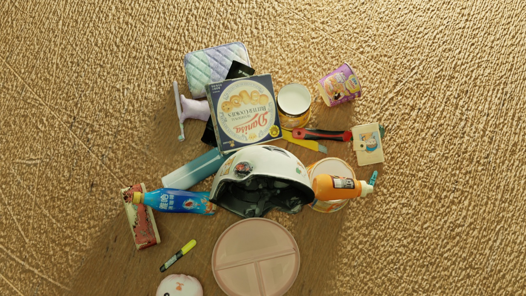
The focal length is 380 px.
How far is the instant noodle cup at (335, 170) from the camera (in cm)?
101.8
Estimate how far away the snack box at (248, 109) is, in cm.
100.0
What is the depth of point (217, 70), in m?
1.08
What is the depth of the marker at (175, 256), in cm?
102.2
